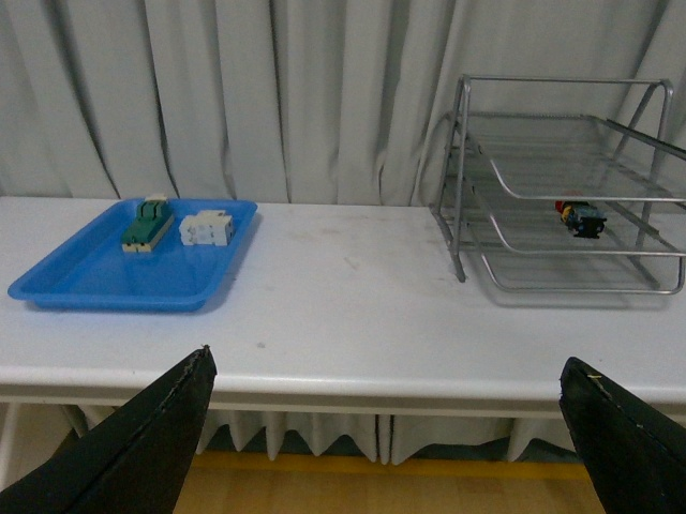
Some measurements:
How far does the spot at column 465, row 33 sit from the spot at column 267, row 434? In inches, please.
40.9 in
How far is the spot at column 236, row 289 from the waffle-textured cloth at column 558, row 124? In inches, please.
not in view
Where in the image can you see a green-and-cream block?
column 145, row 225
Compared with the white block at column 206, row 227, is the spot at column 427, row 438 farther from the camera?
yes
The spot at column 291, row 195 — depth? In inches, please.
32.9 in
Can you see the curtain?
yes
